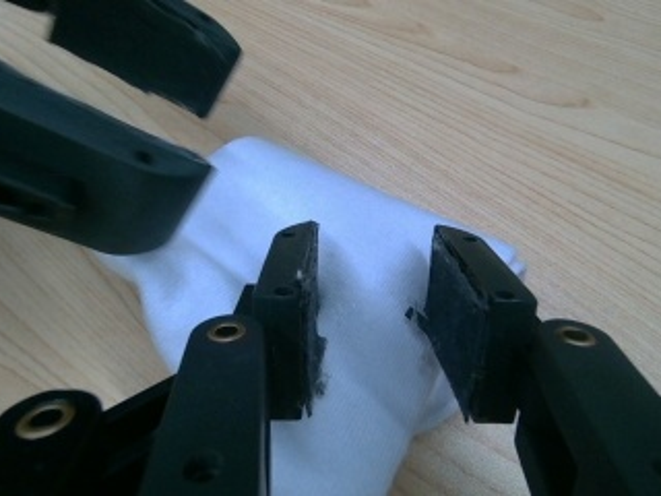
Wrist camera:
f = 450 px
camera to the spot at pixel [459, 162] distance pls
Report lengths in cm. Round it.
17

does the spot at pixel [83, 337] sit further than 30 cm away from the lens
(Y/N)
N

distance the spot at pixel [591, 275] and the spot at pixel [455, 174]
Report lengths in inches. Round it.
2

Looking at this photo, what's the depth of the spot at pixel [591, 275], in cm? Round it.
14

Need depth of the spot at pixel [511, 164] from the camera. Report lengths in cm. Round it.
17

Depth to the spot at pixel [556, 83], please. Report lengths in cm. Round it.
19

